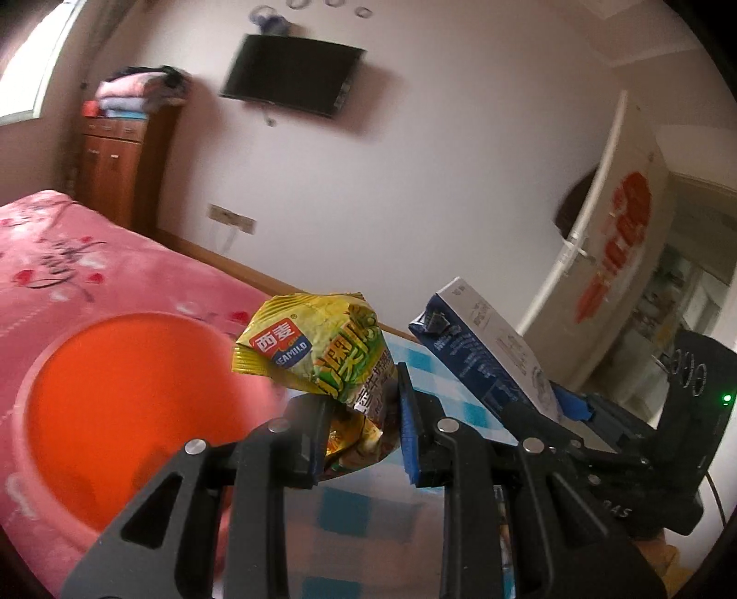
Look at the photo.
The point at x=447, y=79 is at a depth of 108.0 cm.
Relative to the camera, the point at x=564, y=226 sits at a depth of 119.3 cm.
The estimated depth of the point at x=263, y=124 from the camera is 128.1 cm.
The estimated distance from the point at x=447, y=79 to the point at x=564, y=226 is 98.9 cm.
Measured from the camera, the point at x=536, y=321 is 116.1 cm away.
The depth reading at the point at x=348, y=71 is 104.2 cm.
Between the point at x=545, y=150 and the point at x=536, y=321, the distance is 93.9 cm.
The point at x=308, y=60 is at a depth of 102.8 cm.
